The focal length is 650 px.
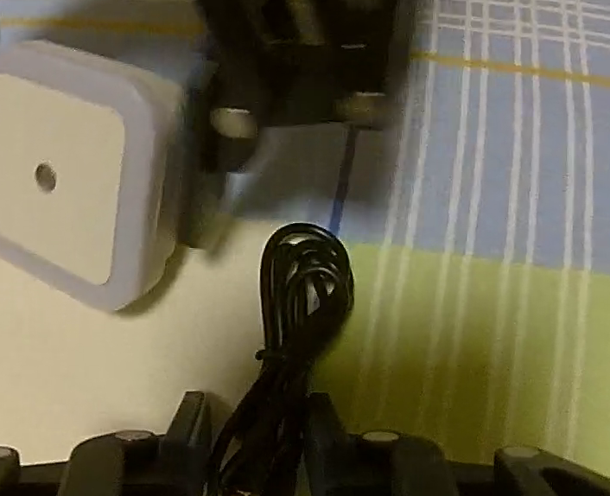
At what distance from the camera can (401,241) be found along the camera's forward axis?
0.178 metres

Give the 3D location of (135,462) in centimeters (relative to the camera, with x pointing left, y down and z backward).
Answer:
(2.8, 3.6, -10.0)

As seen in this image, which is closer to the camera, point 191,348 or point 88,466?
point 88,466

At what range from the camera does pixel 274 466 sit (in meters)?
0.137

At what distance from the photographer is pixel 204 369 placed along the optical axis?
169 millimetres

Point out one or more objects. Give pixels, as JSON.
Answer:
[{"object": "bundled audio cable", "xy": [286, 358]}]

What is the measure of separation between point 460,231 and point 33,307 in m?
0.127

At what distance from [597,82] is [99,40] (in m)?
0.175

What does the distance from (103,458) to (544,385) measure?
11.5 cm

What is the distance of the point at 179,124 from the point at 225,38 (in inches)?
1.30

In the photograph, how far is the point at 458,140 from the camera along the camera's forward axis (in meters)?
0.189

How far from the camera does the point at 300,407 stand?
0.143 meters

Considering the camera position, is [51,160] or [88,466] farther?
[51,160]

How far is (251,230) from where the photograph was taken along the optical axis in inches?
7.24

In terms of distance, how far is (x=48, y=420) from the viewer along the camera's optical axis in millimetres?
167

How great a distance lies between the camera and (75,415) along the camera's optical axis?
167mm

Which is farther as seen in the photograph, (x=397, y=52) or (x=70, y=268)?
(x=70, y=268)

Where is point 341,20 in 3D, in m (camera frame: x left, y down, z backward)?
(-0.007, -0.041, -0.110)
